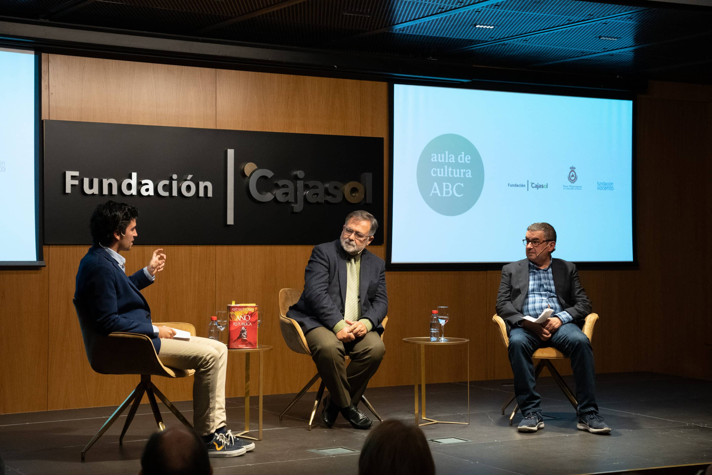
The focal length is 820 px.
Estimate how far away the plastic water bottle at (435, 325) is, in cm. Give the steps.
Edges: (435, 309), (435, 341)
Physical span ≈ 20.9 cm
Span in pixels = 341 − 309 = 32 px
Distance from the camera = focal length × physical span ÷ span in pixels = 820 × 20.9 ÷ 32 = 535.6 cm
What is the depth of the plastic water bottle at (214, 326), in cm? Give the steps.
Edges: (215, 315), (212, 339)
Physical span ≈ 14.1 cm
Span in pixels = √((215 − 212)² + (339 − 315)²) = 24 px
Distance from the camera = focal length × physical span ÷ span in pixels = 820 × 14.1 ÷ 24 = 481.8 cm
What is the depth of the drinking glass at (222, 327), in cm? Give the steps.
Edges: (221, 310), (224, 343)
Physical span ≈ 20.0 cm
Span in pixels = √((224 − 221)² + (343 − 310)²) = 33 px
Distance from the camera = focal length × physical span ÷ span in pixels = 820 × 20.0 ÷ 33 = 497.0 cm
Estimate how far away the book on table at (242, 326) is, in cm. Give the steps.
Edges: (242, 304), (242, 348)
Physical span ≈ 26.1 cm
Span in pixels = 348 − 304 = 44 px
Distance from the camera = focal length × physical span ÷ span in pixels = 820 × 26.1 ÷ 44 = 486.4 cm
